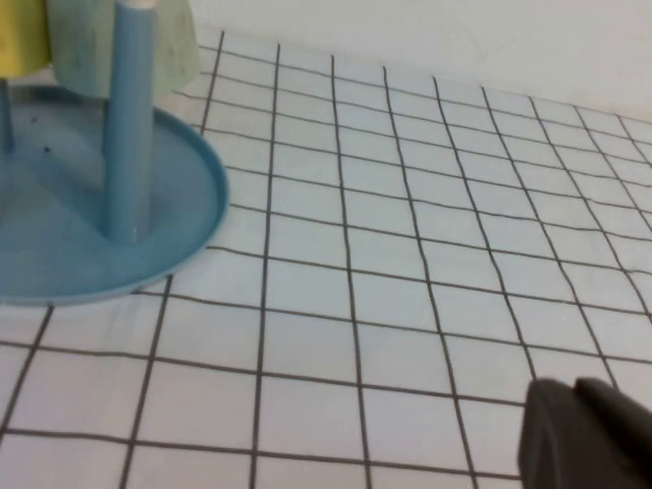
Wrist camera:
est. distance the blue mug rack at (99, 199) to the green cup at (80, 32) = 3.5 inches
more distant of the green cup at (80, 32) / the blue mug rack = the blue mug rack
